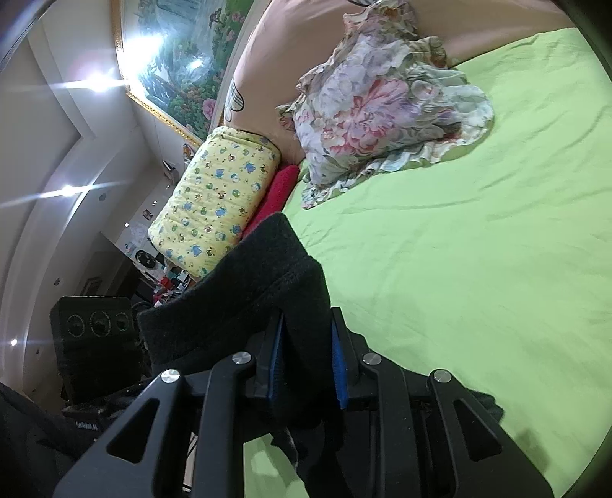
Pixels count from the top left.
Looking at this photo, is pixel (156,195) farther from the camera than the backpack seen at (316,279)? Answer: I don't see any backpack in this image.
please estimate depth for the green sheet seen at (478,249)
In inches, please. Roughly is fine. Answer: 6in
